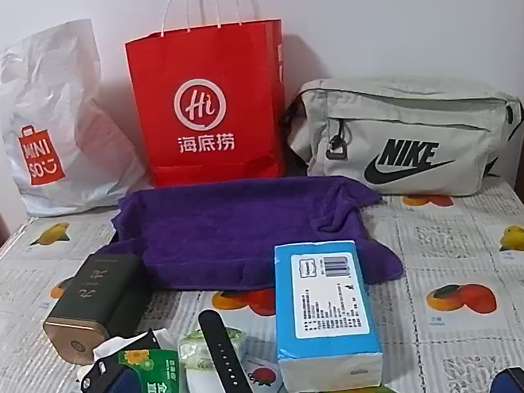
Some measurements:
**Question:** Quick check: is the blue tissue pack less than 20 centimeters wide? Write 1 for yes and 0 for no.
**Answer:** 1

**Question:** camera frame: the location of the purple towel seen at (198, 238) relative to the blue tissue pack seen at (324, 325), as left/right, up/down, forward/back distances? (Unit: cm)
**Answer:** left by 17.4, up by 8.3, forward by 21.0

